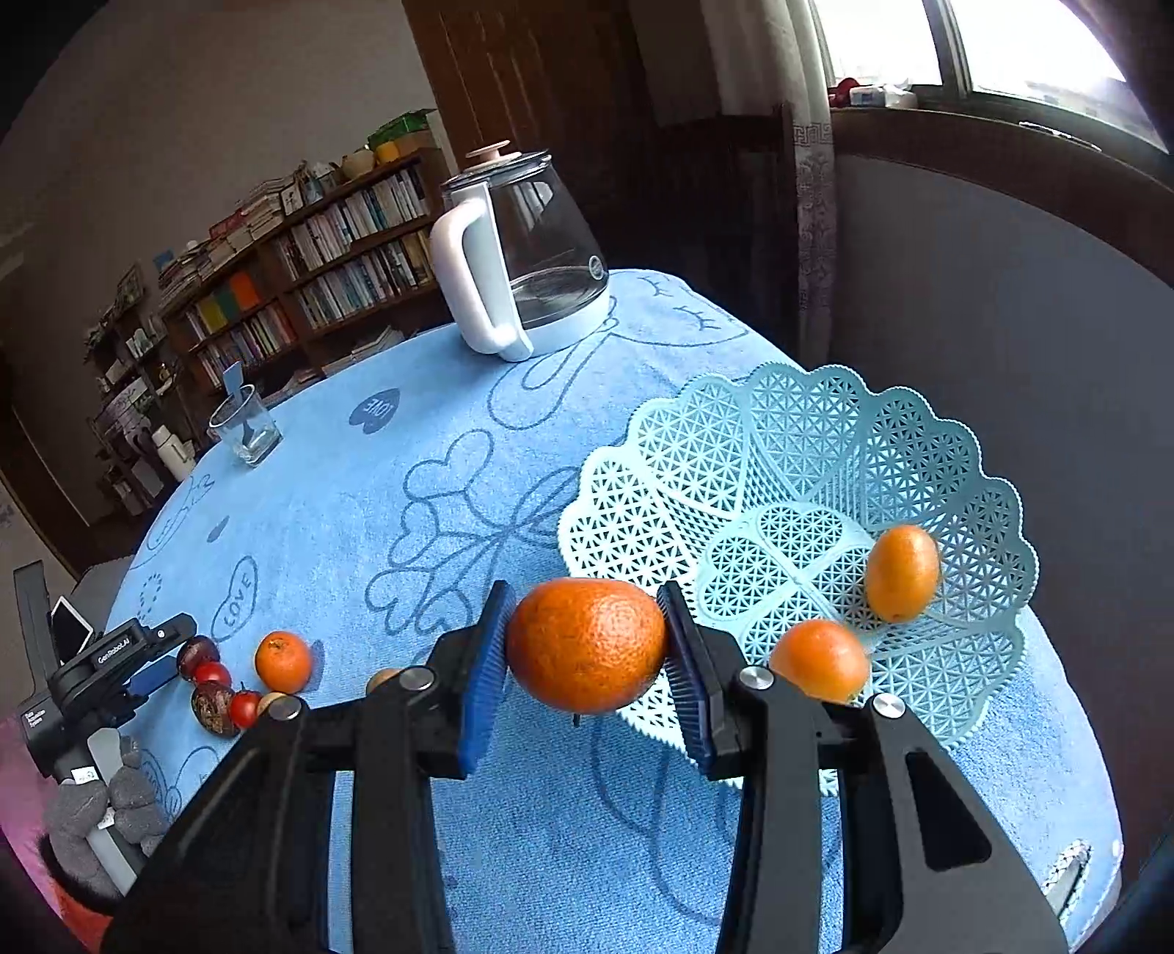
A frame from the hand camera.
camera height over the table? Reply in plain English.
The camera is at 196 millimetres.
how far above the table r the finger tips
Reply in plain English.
The tips are 81 millimetres up.
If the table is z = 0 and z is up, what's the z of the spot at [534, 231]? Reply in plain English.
It's 108 millimetres up.
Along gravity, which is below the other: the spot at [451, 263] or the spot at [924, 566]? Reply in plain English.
It's the spot at [924, 566].
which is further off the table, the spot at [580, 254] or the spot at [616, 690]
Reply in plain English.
It's the spot at [616, 690].
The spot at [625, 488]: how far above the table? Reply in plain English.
It's 32 millimetres up.
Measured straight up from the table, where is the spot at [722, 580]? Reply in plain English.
Its height is 0 millimetres.
